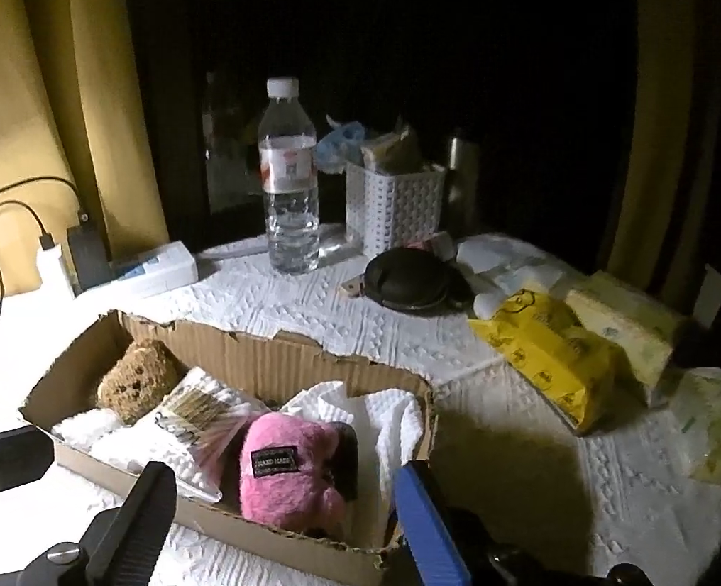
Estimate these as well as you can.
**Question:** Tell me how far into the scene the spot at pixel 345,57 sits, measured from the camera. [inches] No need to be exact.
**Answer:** 22

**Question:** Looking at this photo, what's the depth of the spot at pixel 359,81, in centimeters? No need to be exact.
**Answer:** 56

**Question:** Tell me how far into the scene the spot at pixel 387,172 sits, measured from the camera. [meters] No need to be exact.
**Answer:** 0.50

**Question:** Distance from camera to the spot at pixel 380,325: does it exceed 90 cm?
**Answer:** no

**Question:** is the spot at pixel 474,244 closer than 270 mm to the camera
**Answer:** no

